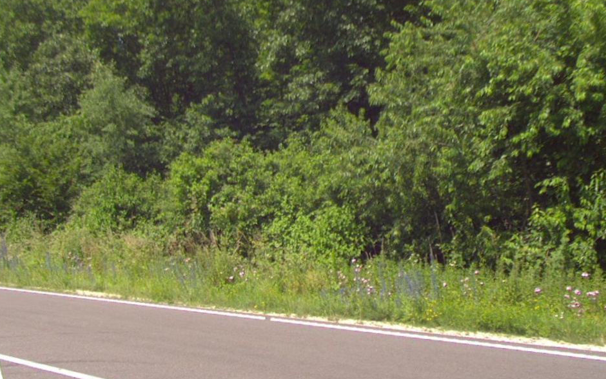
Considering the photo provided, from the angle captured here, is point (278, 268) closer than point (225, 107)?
Yes

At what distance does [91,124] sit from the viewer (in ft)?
95.3

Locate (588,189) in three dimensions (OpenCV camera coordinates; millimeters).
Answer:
(5049, 1, 11911)

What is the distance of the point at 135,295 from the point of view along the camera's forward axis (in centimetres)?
1276

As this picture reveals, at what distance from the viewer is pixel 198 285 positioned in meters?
13.0

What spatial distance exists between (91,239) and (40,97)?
15351 mm

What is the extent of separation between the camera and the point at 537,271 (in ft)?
38.6

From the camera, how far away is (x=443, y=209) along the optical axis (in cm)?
1437

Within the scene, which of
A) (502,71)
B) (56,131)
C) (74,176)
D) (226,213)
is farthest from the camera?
(56,131)

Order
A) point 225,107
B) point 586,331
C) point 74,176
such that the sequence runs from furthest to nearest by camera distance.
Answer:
1. point 225,107
2. point 74,176
3. point 586,331

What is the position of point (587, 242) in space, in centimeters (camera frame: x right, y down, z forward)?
(495, 92, 1170)

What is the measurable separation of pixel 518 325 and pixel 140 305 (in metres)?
6.25

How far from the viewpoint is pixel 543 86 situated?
12.1m

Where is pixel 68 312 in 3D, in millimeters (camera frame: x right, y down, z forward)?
(-3876, 1982, 10267)

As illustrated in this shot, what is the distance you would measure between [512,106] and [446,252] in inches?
133

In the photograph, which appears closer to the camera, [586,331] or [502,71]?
[586,331]

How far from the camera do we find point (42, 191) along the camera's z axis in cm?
2401

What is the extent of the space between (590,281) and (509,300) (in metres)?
1.16

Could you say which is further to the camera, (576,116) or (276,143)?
(276,143)

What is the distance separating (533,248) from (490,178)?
150 centimetres

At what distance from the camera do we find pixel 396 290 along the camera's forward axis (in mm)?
11215

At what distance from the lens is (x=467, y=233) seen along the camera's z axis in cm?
1399

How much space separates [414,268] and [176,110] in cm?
3548
